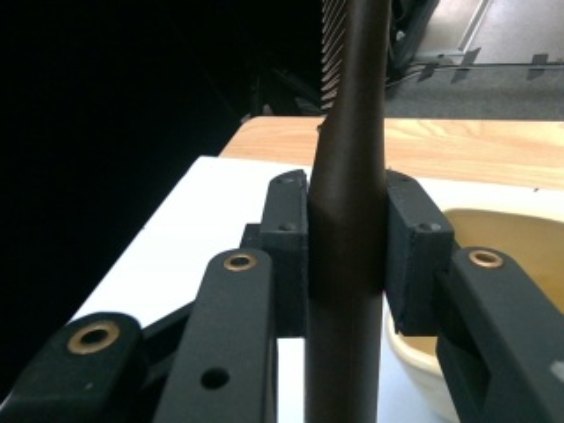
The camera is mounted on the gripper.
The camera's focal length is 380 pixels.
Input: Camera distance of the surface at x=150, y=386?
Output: 6.6 centimeters
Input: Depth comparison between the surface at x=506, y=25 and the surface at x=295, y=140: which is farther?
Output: the surface at x=506, y=25
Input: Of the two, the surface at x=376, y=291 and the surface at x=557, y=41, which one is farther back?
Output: the surface at x=557, y=41
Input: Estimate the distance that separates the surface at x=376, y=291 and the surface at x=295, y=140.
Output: 41.7 centimeters
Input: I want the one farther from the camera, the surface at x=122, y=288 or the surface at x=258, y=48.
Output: the surface at x=258, y=48
